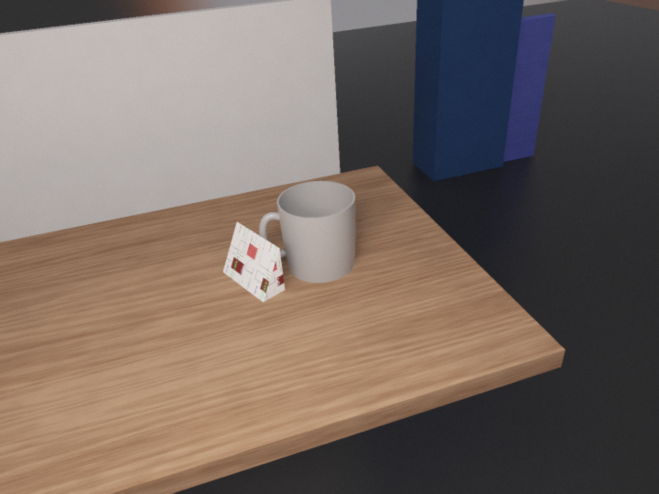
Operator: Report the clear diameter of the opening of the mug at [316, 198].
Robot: about 94 millimetres
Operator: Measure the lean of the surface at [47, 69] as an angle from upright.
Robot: about 0 deg
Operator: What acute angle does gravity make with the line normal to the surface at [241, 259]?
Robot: about 62 deg
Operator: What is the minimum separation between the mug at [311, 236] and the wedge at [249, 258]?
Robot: about 6 millimetres
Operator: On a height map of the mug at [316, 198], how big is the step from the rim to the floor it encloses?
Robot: about 90 millimetres
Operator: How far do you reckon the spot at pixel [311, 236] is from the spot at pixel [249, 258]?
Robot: about 93 millimetres
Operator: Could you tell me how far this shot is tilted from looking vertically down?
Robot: about 57 deg
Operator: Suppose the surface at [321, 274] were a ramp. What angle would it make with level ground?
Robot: about 86 deg
